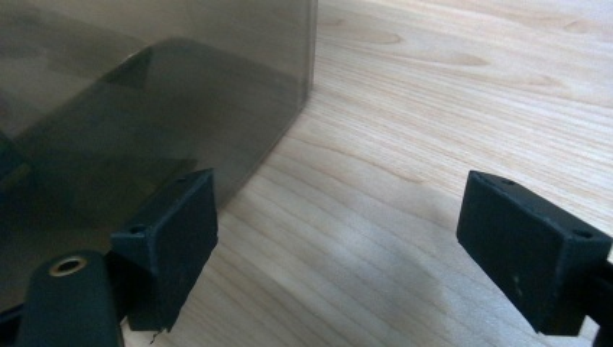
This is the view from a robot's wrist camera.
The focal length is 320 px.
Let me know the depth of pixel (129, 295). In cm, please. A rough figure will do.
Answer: 6 cm or so.
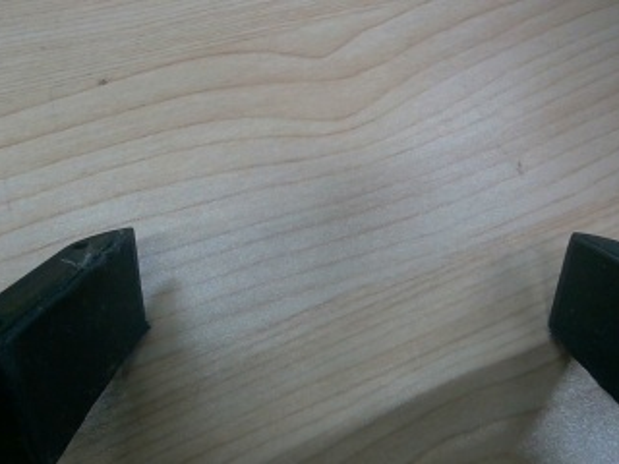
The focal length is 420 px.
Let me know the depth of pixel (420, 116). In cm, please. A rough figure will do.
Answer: 12 cm or so.
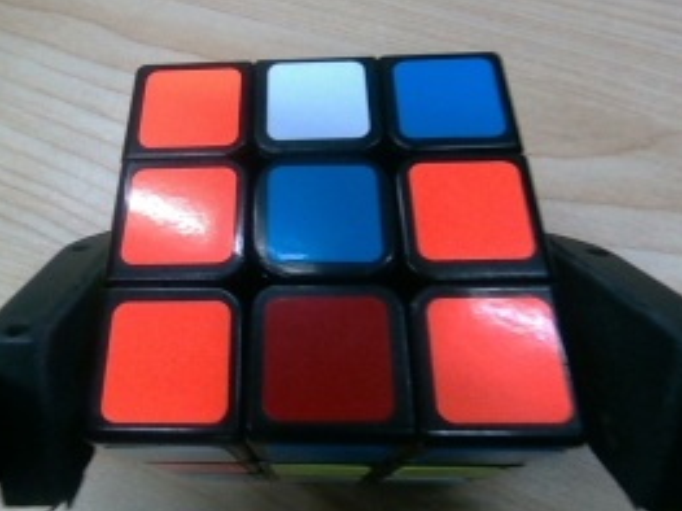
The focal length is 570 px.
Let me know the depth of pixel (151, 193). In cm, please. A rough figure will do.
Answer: 7 cm or so.
